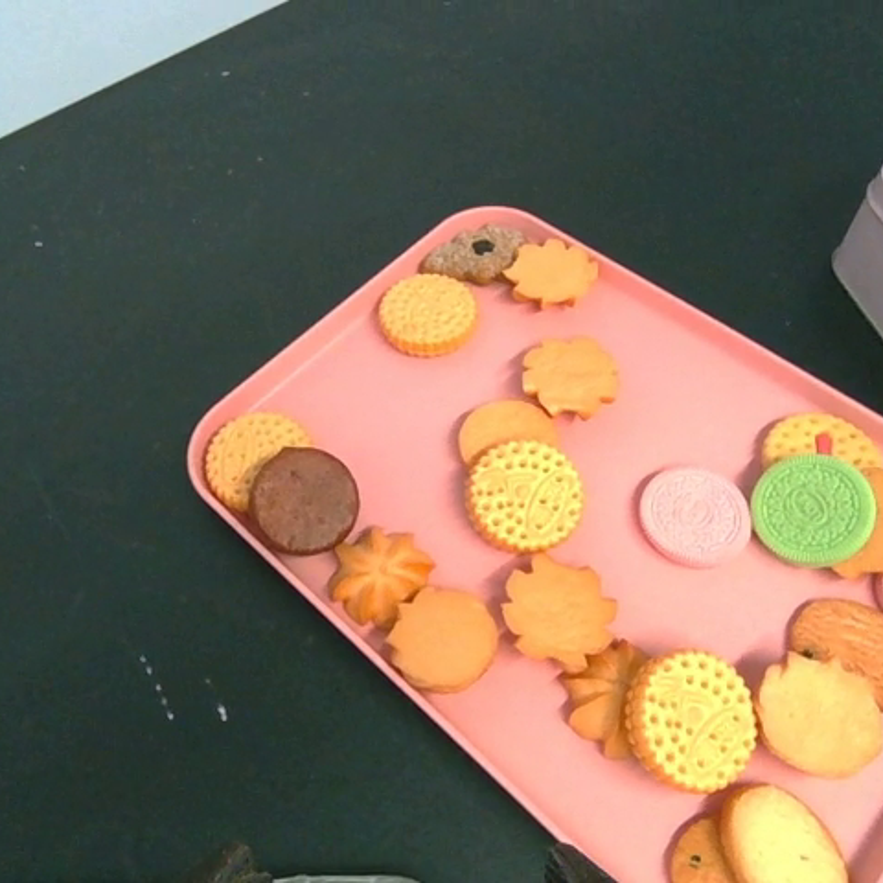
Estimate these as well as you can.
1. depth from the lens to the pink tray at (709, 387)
35.9 cm
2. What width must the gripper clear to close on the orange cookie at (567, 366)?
4.1 cm
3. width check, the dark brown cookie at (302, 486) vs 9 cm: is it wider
nope
